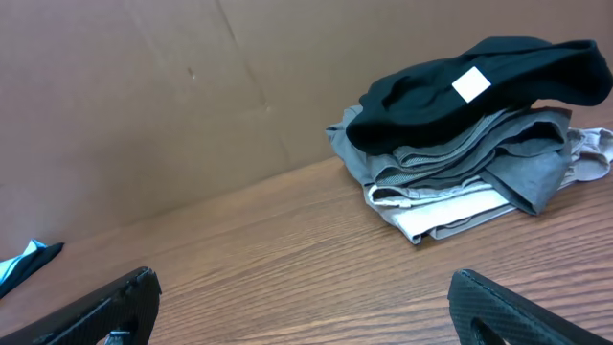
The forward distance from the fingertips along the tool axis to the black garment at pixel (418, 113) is 9.7 in.
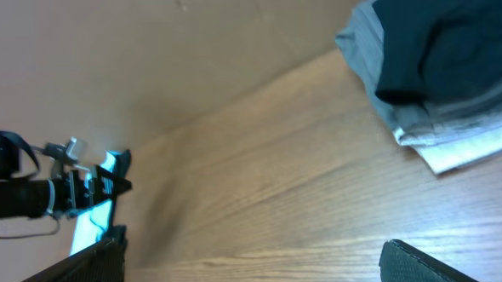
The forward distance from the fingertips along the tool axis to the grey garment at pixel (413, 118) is 9.6 in.
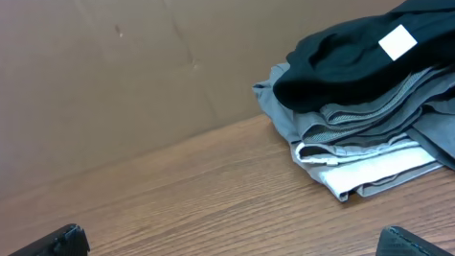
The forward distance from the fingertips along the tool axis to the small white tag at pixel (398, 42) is 9.6 in.
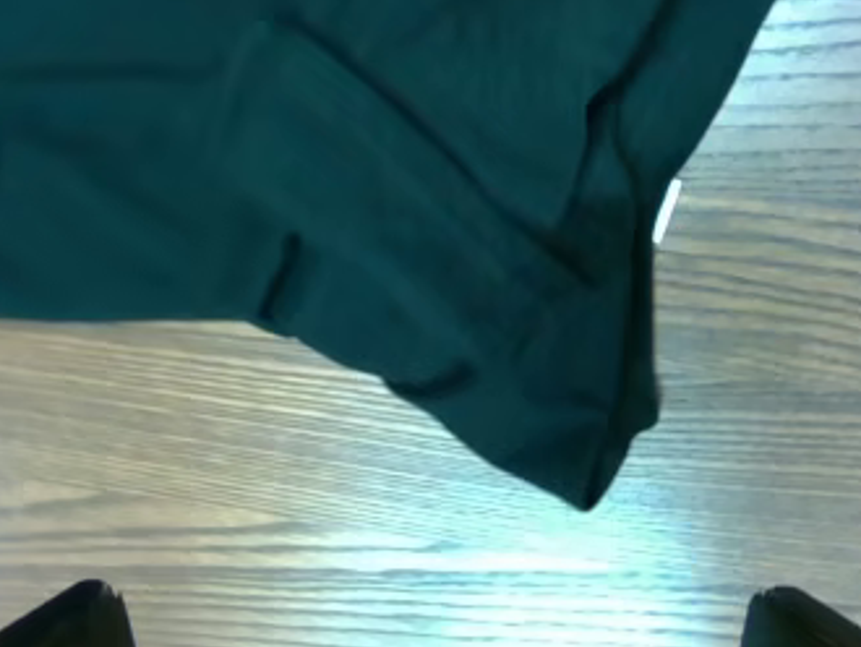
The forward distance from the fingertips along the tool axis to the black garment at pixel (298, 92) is 10.6 in.
